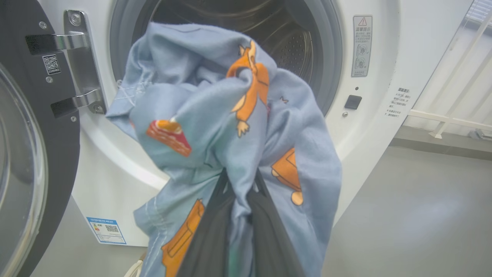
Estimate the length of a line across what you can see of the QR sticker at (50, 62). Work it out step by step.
True size ≈ 2.0 cm
Endpoints: (48, 55), (54, 74)
Size in the image = √((54 - 48)² + (74 - 55)²) = 20 px
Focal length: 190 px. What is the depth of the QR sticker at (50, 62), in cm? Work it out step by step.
Depth = focal length · true size / size in the image = 190 · 2.0 / 20 = 19.0 cm
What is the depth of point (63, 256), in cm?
42.1
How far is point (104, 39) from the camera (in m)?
0.227
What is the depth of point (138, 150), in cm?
32.0
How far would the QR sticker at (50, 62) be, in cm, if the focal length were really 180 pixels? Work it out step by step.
Depth = focal length · true size / size in the image = 180 · 2.0 / 20 = 18.0 cm
